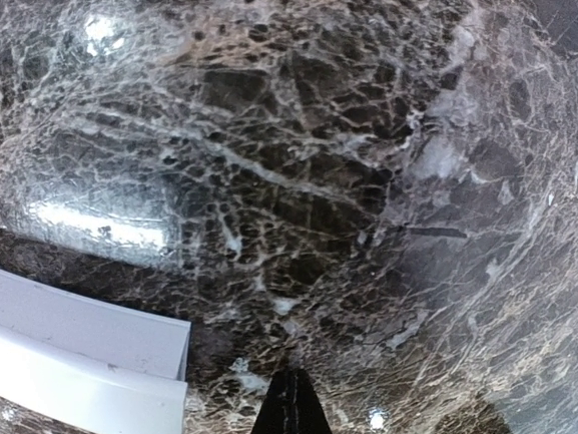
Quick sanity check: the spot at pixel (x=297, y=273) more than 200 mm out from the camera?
no

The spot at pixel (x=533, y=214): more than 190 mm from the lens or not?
no

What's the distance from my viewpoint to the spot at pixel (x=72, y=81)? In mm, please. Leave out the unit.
60

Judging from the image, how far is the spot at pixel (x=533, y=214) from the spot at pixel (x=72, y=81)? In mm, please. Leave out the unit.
123

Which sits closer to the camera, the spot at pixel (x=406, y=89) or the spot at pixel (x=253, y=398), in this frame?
spot at pixel (x=406, y=89)

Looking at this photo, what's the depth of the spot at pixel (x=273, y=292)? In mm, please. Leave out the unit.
83

